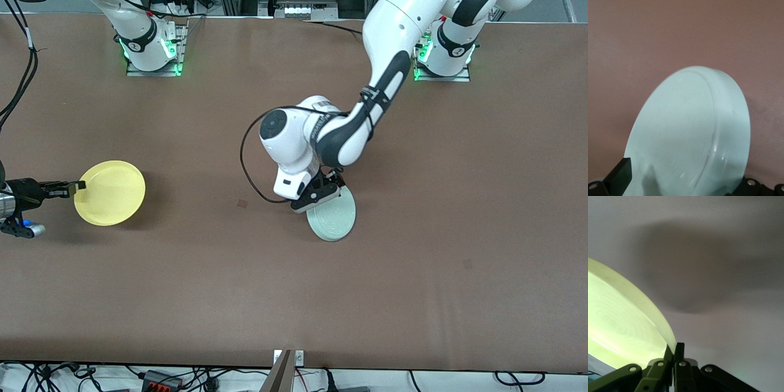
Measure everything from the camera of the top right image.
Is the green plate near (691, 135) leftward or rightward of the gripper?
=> right
